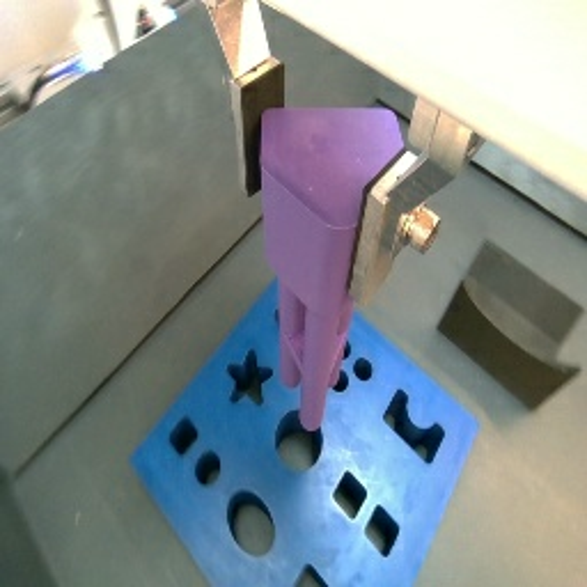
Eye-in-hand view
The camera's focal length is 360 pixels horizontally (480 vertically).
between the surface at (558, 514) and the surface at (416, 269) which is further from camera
The surface at (416, 269)
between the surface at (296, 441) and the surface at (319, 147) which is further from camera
The surface at (296, 441)
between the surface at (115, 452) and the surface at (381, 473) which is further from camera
The surface at (115, 452)
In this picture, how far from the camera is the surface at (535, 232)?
Approx. 19.4 in
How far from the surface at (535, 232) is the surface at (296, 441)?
Approx. 15.7 in
